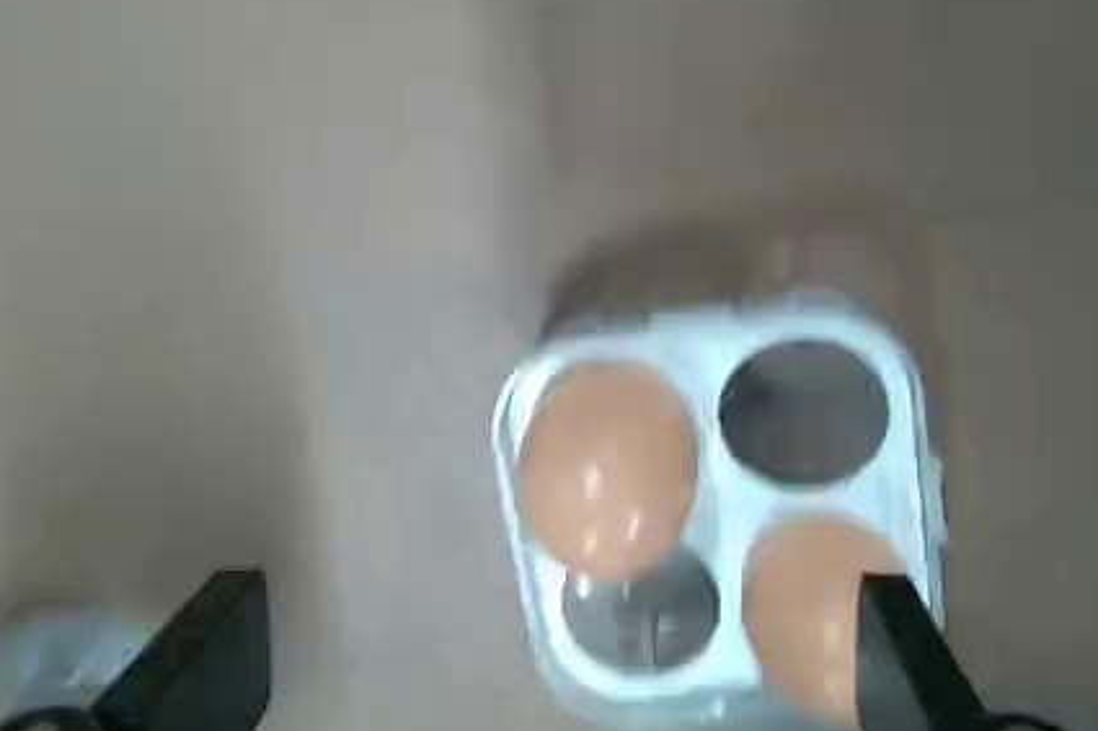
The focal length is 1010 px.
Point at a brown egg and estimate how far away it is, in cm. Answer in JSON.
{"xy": [608, 455], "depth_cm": 22.6}
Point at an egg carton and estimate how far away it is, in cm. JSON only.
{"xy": [649, 649], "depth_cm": 26.1}
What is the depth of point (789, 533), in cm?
24.1
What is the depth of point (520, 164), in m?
0.27
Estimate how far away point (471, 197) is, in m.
0.27
